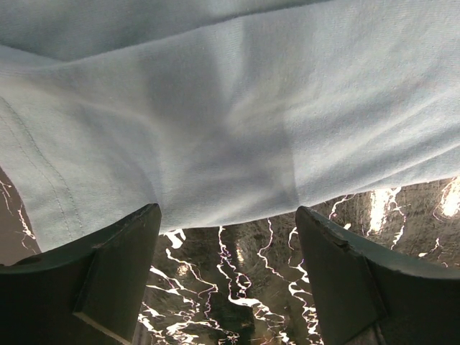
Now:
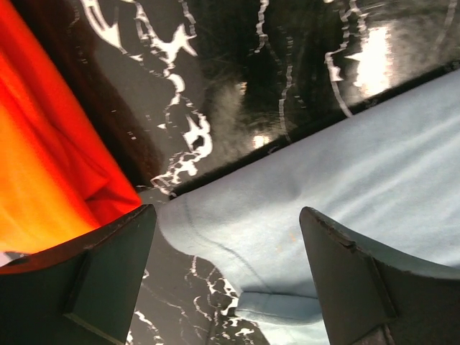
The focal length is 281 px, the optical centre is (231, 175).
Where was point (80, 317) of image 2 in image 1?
on the gripper
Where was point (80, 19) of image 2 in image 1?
out of view
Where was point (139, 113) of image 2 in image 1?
out of view
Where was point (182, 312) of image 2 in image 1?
hidden
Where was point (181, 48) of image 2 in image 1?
out of view
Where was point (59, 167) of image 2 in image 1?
out of view
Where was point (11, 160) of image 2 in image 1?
out of view
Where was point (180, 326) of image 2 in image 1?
hidden
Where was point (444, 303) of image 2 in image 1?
on the gripper
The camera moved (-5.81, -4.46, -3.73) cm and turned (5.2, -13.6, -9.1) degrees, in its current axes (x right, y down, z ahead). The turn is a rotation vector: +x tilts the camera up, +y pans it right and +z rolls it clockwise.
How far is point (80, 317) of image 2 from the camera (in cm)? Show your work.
In image 1: it moves with the camera, so can't triangulate
Estimated depth ≈ 7.5 cm
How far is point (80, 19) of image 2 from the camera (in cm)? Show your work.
In image 1: out of view, so can't triangulate
Estimated depth ≈ 13.8 cm
